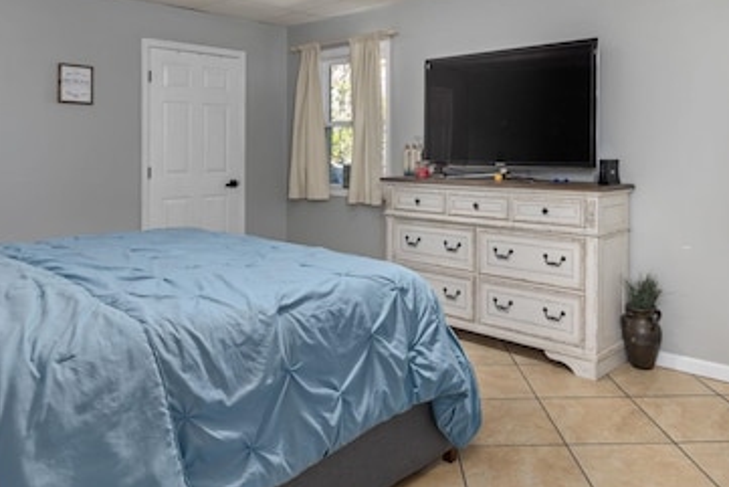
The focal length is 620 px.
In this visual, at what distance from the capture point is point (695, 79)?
10.8 feet

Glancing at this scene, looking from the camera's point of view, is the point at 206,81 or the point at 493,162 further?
the point at 206,81

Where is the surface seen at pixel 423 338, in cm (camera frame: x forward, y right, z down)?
(234, 23, 35)

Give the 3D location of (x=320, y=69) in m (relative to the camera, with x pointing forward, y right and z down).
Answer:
(5.45, -0.39, -1.56)

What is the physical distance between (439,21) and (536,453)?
10.4ft

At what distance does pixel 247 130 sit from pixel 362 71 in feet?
4.15

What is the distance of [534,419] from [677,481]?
71 centimetres

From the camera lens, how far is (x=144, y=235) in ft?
11.0

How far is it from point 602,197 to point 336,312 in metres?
1.98

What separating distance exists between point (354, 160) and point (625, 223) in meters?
2.29

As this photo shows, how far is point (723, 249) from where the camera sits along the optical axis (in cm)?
330

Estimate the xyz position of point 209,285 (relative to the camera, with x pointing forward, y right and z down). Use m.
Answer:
(2.11, -0.51, 0.14)

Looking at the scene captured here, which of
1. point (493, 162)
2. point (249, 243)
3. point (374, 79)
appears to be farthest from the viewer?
point (374, 79)

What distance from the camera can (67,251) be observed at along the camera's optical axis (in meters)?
2.84

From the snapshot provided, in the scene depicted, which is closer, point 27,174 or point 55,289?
point 55,289

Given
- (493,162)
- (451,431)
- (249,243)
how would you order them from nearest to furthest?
(451,431), (249,243), (493,162)

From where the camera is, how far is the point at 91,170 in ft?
15.6

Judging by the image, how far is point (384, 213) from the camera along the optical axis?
4.78 metres

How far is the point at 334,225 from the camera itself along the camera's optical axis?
552 cm

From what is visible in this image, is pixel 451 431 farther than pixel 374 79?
No

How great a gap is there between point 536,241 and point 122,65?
11.2 feet

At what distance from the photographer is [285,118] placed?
5831 millimetres

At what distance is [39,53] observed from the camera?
4413 millimetres
